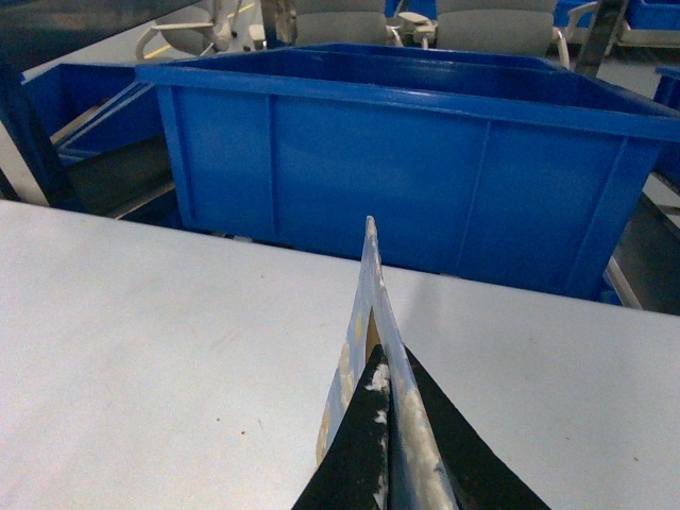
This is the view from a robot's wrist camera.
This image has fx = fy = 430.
What distance separates the point at <235, 194> from the camera?
Answer:
I'd say 437 millimetres.
Compare the depth of the point at <490, 369> and the point at <483, 242>; which is closer to the camera?
Answer:
The point at <490, 369> is nearer.
How far off is the point at <528, 255> from the point at <104, 262>?
Answer:
Roughly 387 millimetres in a straight line.
The point at <528, 255> is how far from the camera?
Answer:
Around 391 millimetres.
